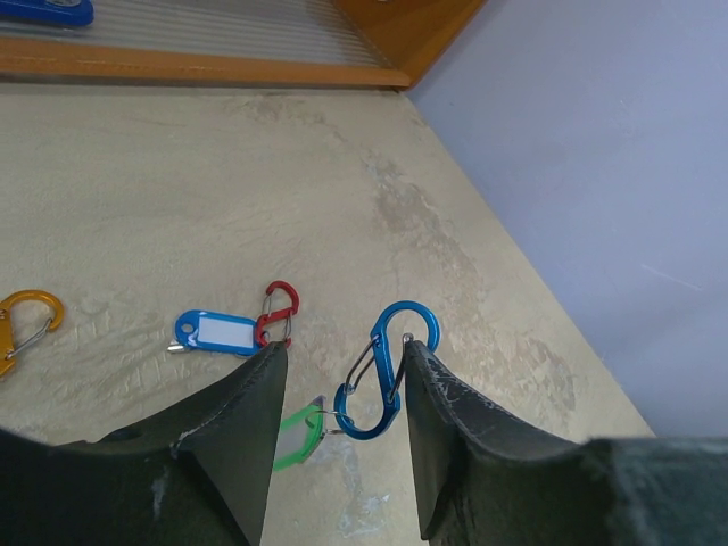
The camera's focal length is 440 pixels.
If someone said the red carabiner at column 284, row 313 is nearer the camera than the blue carabiner at column 380, row 344, would they be right or wrong?
Wrong
Suppose the robot is aiming for the blue carabiner at column 380, row 344 but is positioned above the blue clip at column 206, row 330 by mistake. To fix this, should it move left or right?
Right
Is a right pan the correct fix for the blue clip at column 206, row 330 being off-centre?
No
